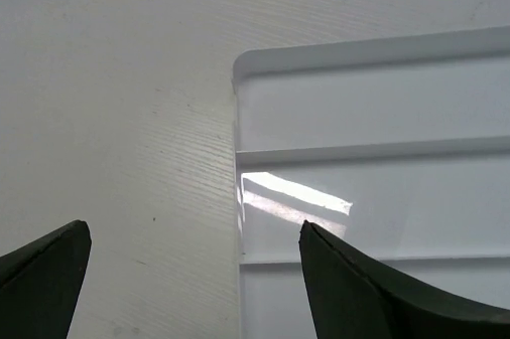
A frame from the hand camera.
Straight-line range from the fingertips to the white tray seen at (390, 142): 0.211 metres.
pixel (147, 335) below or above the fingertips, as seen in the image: Below.
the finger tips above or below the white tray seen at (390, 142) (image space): Below.
